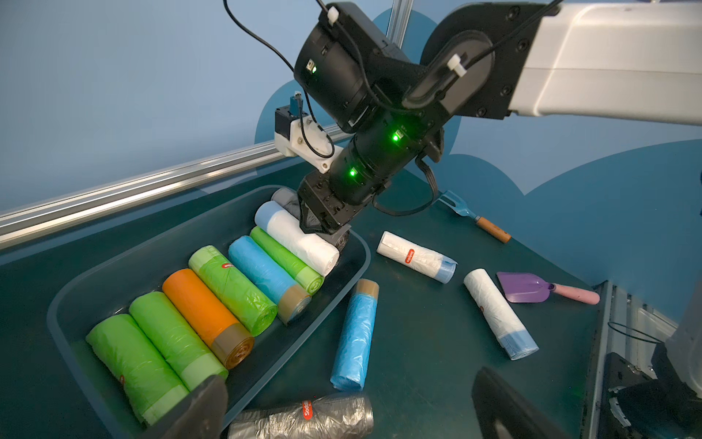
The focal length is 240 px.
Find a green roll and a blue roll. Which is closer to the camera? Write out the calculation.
Green roll: pixel (154, 389), depth: about 25.2 cm
Blue roll: pixel (249, 258), depth: about 36.9 cm
Comparison: 25.2 < 36.9
Closer: green roll
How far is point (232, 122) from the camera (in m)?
0.476
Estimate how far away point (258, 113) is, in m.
0.504
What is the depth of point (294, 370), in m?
0.327
